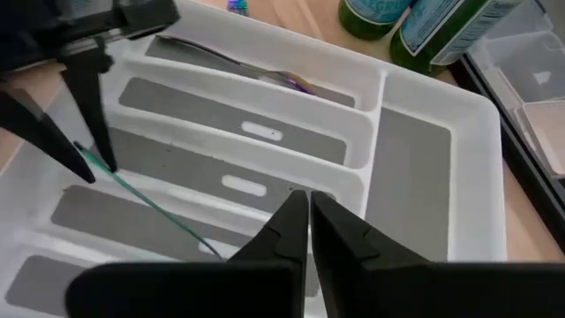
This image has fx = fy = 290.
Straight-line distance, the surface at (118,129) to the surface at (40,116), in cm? Roughly 10.7 cm.
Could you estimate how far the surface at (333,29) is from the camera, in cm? Approximately 37.7 cm.
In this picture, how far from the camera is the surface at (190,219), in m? About 0.265 m from the camera.
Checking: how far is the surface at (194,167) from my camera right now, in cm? I'd say 28.3 cm.
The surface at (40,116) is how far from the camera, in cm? Estimated at 17.6 cm.
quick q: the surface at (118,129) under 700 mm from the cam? Yes
